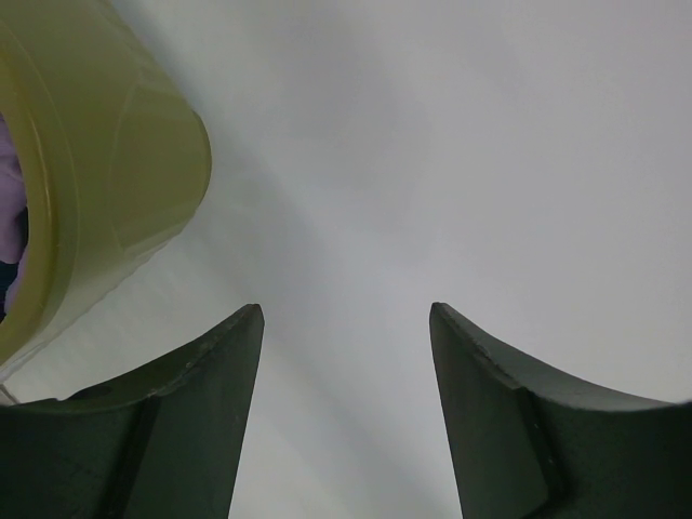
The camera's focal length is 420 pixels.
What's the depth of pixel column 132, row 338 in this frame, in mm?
334 millimeters

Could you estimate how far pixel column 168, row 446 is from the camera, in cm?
7.3 centimeters

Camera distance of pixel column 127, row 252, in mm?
194 millimeters

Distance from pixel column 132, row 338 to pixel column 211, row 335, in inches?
10.4 inches

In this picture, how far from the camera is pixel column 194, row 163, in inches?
9.7 inches

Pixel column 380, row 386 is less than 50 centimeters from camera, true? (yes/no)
yes

